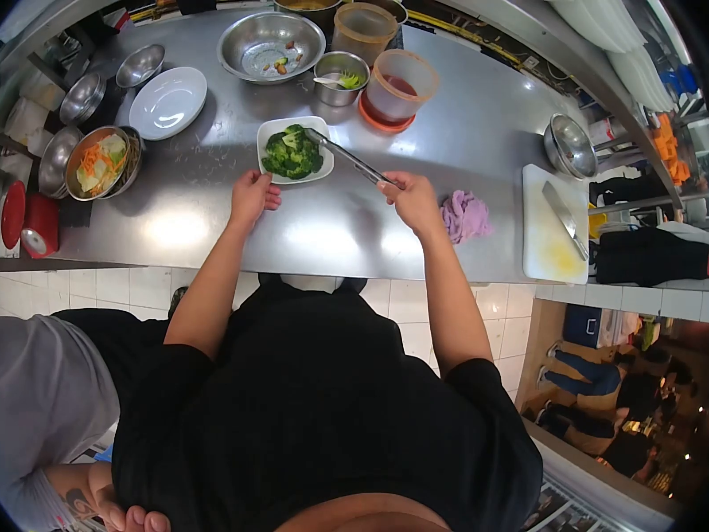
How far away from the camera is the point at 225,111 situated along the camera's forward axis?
19.89 inches

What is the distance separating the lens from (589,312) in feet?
6.05

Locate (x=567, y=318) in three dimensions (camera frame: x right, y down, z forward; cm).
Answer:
(221.2, 54.2, 214.4)

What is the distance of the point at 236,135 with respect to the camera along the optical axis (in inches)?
20.21

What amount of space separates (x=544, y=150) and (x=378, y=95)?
65.7 centimetres

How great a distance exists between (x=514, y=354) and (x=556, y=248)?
4.939 feet

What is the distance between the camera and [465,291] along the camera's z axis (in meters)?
0.40

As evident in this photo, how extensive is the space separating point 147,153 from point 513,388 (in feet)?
8.69

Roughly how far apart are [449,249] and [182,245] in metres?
0.51

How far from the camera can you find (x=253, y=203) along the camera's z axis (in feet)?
1.45

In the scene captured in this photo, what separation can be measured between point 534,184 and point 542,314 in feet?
5.93

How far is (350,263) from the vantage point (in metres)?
0.61

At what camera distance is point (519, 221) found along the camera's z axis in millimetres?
683

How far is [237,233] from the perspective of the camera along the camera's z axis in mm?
427

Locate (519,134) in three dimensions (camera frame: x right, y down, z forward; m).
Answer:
(0.572, -0.447, 0.729)

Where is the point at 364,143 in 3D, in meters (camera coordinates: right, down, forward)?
(0.029, -0.333, 0.687)

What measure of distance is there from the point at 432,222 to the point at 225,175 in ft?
1.39

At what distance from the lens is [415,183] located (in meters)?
0.40
